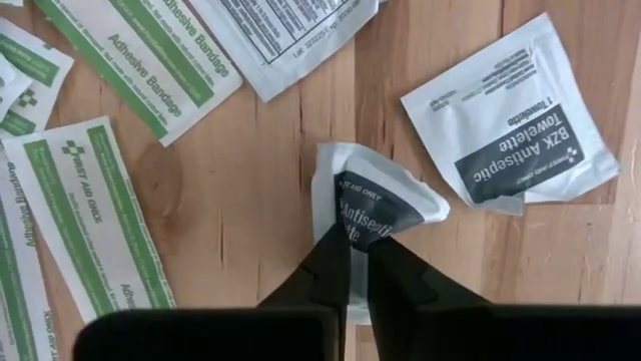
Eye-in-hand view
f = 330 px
Query: Compute the depth of the surface at (80,121) in camera coordinates. Answer in inches. Digits only.
Result: 3.5
Query: Compute the depth of the surface at (561,68) in camera coordinates. Answer in inches. Digits only.
Result: 3.4
Query: Compute the depth of the surface at (593,57) in camera coordinates. Answer in inches. Digits only.
Result: 3.4
Query: Compute the depth of the surface at (315,189) in camera coordinates. Answer in inches. Digits only.
Result: 3.7
Query: Compute the depth of the surface at (447,72) in camera coordinates. Answer in inches. Digits only.
Result: 3.4
